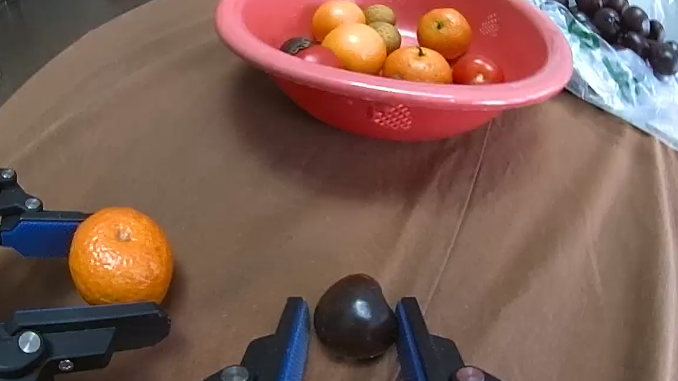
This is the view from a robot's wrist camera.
Question: After a horizontal flip of the image, would the dark round fruit located at (354, 319) sit on the right side of the large orange located at (120, 253)?
Answer: No

Question: Placing a thin print of this photo face down on a lightbox and looking down through the paper, which side would the large orange located at (120, 253) appear on: right or left?
Answer: Right

Question: Placing a thin print of this photo face up on a lightbox and looking down, which side would the red tomato located at (469, 68) appear on: left or right?
Answer: Right

Question: If x were measured leftward from the right edge, which of the red tomato located at (469, 68) and the image centre would have the higher x, the centre or the object?
Answer: The centre

